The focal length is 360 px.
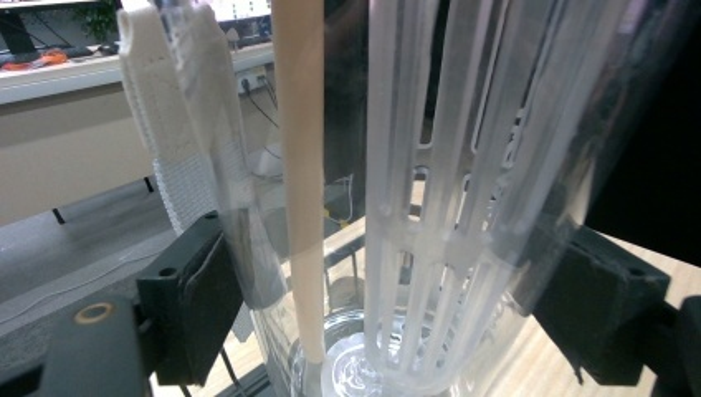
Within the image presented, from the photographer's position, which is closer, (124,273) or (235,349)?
(235,349)

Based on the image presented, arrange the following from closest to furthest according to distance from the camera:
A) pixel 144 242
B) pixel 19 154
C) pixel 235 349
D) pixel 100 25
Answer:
pixel 235 349
pixel 19 154
pixel 144 242
pixel 100 25

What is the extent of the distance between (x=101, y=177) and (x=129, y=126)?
0.682 feet

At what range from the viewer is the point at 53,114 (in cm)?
111.7

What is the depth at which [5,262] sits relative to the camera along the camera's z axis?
1.49 m

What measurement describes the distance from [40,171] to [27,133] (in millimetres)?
126

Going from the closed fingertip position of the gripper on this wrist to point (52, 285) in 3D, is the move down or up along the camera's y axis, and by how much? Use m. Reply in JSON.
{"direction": "down", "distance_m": 0.321}

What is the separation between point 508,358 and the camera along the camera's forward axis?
287 mm

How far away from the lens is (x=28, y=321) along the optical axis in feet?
3.95

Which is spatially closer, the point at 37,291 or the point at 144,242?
the point at 37,291

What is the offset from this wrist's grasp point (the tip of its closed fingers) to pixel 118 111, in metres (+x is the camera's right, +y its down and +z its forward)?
(-0.806, -0.306, 1.106)

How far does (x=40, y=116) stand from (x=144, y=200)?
0.83 metres

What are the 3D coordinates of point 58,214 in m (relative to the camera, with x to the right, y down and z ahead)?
(-1.425, 0.075, 1.736)

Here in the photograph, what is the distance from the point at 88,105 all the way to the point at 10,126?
20.7 centimetres

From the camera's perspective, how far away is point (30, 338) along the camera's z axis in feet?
3.75

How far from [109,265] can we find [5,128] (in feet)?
2.00

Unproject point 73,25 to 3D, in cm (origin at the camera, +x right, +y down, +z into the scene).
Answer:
(-168.0, -105.0, 215.8)

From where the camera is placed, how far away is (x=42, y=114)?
110.0cm

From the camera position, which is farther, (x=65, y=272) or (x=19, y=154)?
(x=65, y=272)

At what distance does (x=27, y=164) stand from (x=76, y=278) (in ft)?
1.61

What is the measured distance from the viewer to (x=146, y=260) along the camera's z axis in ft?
4.78

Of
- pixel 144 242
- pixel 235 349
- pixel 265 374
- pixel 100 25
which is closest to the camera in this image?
pixel 265 374

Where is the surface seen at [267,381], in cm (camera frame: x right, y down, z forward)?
(-5.7, 12.4, 24.2)

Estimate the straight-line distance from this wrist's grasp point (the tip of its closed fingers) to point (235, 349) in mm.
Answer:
250

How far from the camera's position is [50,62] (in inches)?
45.91

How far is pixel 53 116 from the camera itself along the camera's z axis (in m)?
1.12
